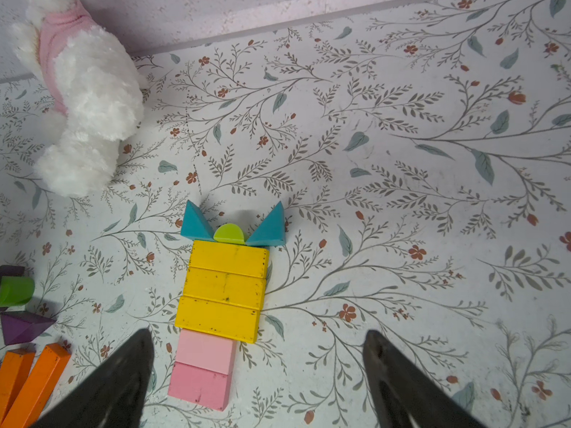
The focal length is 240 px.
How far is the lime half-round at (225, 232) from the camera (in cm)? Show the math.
Physical size ≈ 3.3 cm
Endpoints: (215, 231), (244, 235)
Apparent size = √((244 - 215)² + (235 - 231)²) = 29 px
Distance from the camera = focal length × physical size / apparent size = 240 × 3.3 / 29 = 27.3 cm
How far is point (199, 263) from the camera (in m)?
0.276
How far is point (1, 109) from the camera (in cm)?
48.7
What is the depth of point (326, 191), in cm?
28.4
